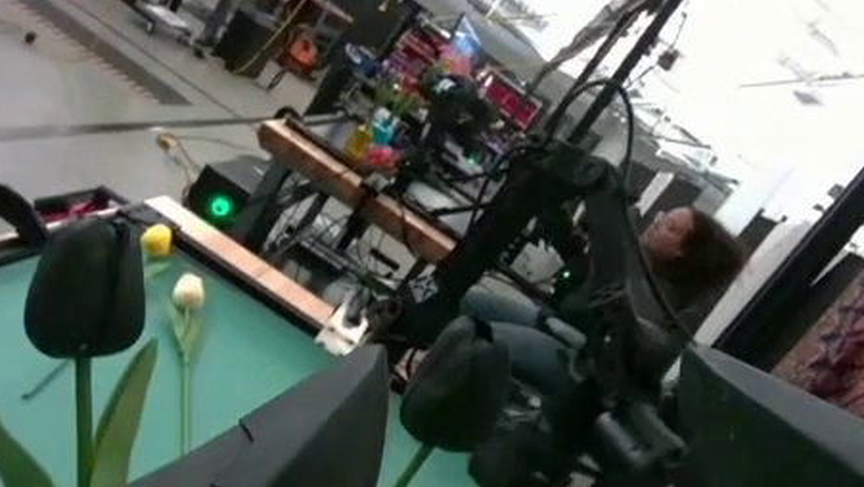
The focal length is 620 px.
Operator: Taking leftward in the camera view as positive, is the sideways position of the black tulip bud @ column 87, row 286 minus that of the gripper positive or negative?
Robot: Positive.
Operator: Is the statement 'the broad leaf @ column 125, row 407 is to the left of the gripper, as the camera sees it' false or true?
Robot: True.
